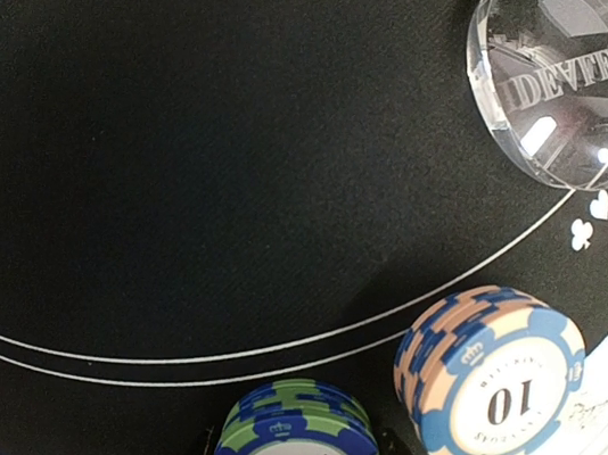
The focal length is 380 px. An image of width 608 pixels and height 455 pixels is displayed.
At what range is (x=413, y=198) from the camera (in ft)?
0.278

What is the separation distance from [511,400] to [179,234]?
7.9 cm

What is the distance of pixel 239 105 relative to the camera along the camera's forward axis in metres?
0.080

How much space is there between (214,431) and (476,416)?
6.3cm

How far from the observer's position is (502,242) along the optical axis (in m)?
0.088

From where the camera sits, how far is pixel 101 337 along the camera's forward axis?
8.5cm

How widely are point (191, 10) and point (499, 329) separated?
0.302 ft

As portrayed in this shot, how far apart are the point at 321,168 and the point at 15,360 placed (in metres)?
0.101

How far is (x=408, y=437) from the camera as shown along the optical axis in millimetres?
94

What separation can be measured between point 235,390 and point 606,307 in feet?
0.371

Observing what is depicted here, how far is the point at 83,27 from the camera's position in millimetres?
75

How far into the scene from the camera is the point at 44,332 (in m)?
0.084

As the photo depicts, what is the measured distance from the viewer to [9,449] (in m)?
0.088

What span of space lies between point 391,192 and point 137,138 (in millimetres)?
58

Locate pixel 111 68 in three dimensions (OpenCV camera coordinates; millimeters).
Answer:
(-44, -38, 77)

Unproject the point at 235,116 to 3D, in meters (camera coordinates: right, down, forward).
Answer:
(-0.015, -0.024, 0.080)

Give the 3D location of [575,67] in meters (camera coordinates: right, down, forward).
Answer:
(0.068, -0.041, 0.074)

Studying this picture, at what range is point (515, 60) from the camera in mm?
74
